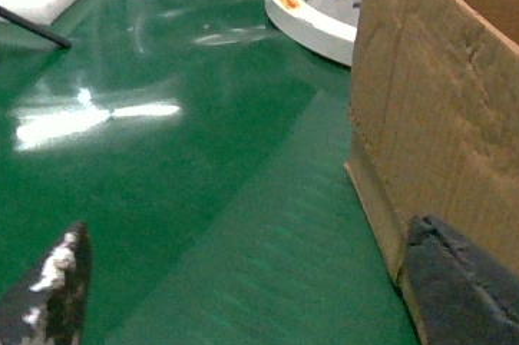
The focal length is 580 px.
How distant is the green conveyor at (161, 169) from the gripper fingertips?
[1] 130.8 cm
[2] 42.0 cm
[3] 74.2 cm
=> 2
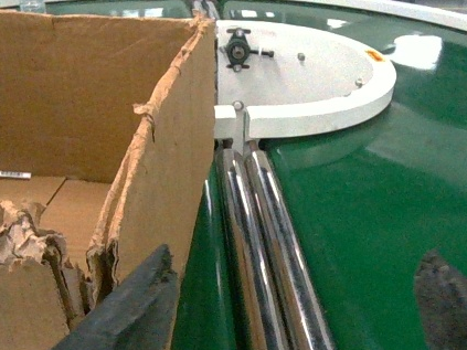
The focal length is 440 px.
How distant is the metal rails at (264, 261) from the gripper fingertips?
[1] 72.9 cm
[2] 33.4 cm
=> 2
